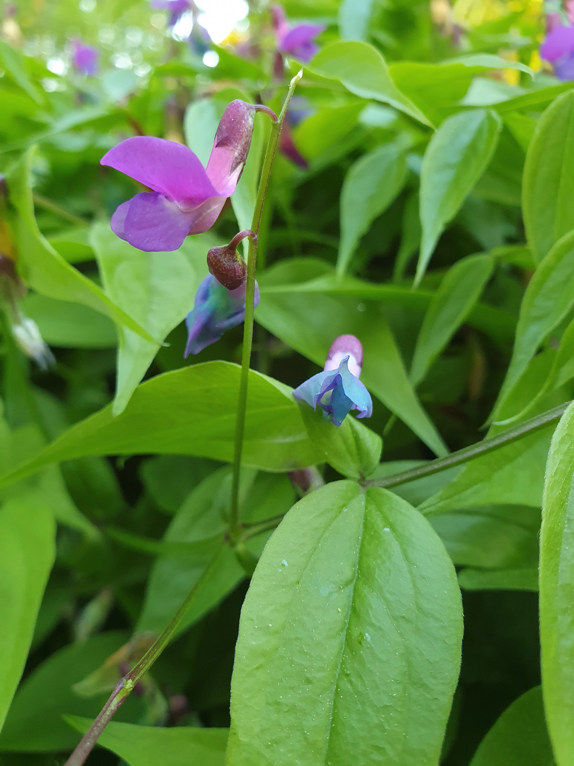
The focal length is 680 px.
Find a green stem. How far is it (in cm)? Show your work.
Location: (252, 299)
Endpoints: (232, 537), (301, 70)
Apparent span = sqrt((301 - 232)^2 + (537 - 70)^2) = 472 px
Physical span: about 6.8 cm
Distance = focal length * physical span / apparent span = 680 * 6.8 / 472 = 9.8 cm
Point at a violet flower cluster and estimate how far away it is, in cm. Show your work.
Location: (180, 183)
Endpoints: (117, 233), (256, 108)
Apparent span = sqrt((256 - 117)^2 + (233 - 108)^2) = 187 px
Physical span: about 2.7 cm
Distance = focal length * physical span / apparent span = 680 * 2.7 / 187 = 9.8 cm
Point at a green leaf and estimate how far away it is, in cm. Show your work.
Location: (49, 260)
Endpoints: (6, 173), (148, 340)
Apparent span = sqrt((148 - 6)^2 + (340 - 173)^2) = 219 px
Physical span: about 3.9 cm
Distance = focal length * physical span / apparent span = 680 * 3.9 / 219 = 12.1 cm
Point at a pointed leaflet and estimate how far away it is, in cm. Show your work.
Location: (335, 321)
Endpoints: (266, 273), (445, 446)
Apparent span = sqrt((445 - 266)^2 + (446 - 273)^2) = 249 px
Physical span: about 5.3 cm
Distance = focal length * physical span / apparent span = 680 * 5.3 / 249 = 14.5 cm
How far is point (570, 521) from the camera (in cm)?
8.6
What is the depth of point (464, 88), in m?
0.148
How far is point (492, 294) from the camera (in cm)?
18.9
